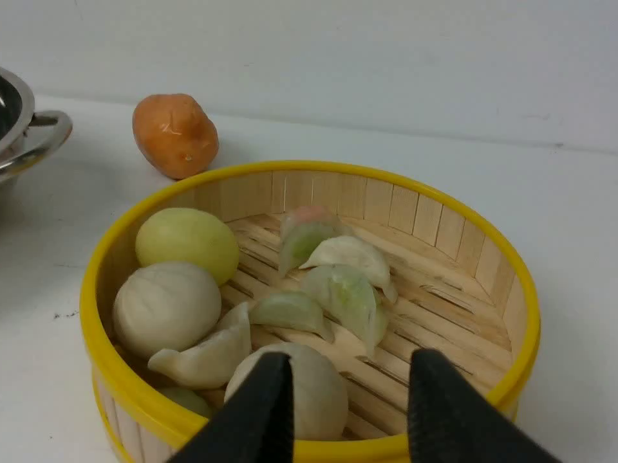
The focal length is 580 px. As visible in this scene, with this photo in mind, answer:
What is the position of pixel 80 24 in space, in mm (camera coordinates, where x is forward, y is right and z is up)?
(573, -218, 198)

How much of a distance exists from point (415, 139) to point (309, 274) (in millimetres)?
290

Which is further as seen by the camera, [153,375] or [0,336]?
[0,336]

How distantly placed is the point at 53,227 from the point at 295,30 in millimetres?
276

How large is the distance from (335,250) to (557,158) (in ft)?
1.04

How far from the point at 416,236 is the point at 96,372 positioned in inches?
8.61

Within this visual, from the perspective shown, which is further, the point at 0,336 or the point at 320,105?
the point at 320,105

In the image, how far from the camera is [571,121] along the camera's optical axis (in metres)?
0.55

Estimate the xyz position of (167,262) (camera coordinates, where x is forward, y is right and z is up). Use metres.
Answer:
(0.298, -0.071, -0.015)

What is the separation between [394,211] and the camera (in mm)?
388

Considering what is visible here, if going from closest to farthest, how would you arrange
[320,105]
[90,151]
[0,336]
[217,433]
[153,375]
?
[217,433]
[153,375]
[0,336]
[90,151]
[320,105]

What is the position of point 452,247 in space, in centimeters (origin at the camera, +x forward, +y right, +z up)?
(36.1, 8.9, -1.0)

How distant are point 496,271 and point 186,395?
18.1 cm

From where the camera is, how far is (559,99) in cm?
54.3

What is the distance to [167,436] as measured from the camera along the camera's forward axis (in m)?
0.21

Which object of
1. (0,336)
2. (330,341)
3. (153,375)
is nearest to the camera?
(153,375)

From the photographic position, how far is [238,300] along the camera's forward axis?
329mm

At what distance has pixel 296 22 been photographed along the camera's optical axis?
1.774 feet

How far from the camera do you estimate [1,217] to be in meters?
0.44

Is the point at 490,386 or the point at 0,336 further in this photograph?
the point at 0,336

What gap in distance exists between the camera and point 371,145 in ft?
1.83

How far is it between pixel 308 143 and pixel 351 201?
17.3 cm

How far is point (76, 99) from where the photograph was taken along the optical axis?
0.61m
